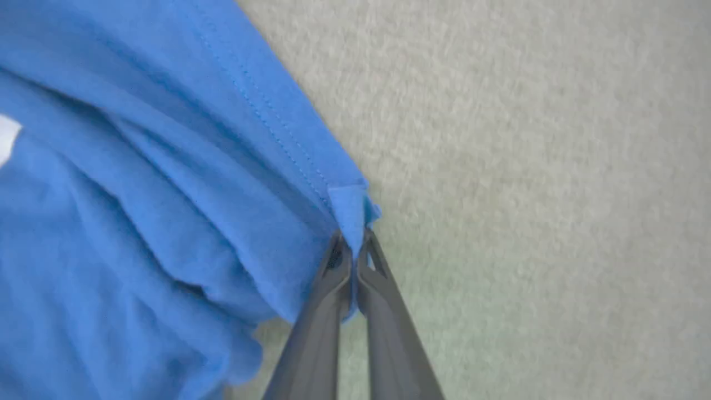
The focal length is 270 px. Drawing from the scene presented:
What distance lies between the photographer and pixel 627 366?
132 millimetres

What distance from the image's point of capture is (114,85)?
8.3 centimetres

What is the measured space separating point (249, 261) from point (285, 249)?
0.01 meters

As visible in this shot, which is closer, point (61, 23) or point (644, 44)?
point (61, 23)

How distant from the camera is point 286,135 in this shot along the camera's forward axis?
0.316 ft

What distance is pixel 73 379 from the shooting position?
83mm

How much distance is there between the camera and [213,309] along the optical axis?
86 mm

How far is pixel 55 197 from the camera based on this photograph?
0.08m

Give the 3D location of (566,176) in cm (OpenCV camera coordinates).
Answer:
(9.5, -1.0, 12.0)

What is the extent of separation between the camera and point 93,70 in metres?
0.08

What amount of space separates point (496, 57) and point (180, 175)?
130 millimetres

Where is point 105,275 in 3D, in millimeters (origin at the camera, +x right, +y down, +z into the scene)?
(-78, 24, 84)

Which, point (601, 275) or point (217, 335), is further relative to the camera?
point (601, 275)

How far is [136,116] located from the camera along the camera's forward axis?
8.3cm

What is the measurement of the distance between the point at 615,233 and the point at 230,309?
0.17 meters

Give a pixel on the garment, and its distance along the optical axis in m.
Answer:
(166, 211), 0.082 m
